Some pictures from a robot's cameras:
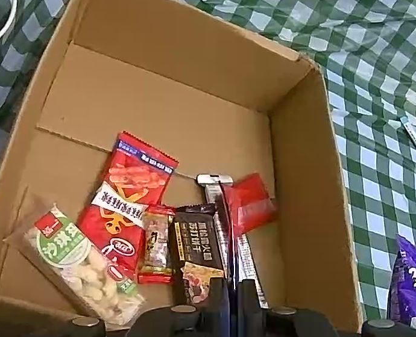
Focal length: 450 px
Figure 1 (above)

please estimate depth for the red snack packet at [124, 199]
Around 39.1 centimetres
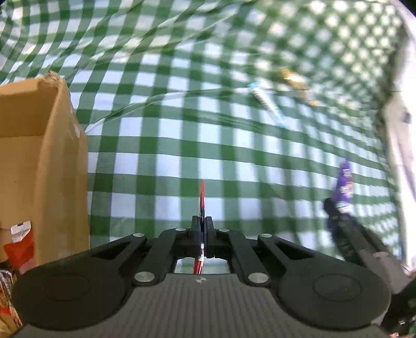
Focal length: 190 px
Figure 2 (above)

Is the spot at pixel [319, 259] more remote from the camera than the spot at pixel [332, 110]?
No
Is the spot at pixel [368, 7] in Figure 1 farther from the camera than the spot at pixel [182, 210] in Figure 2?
Yes
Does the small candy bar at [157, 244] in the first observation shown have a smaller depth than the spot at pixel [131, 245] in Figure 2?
No
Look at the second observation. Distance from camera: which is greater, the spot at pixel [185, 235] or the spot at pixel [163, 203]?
The spot at pixel [163, 203]
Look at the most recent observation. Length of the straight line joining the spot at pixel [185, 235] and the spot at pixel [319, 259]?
Around 7.1 centimetres
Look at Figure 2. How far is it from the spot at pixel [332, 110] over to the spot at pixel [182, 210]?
Around 43.0 centimetres
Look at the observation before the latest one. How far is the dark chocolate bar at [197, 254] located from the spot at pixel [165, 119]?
Around 16.1 centimetres
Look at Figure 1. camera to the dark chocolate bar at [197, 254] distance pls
Around 38.4 centimetres
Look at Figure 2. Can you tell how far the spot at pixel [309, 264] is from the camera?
Around 6.1 centimetres
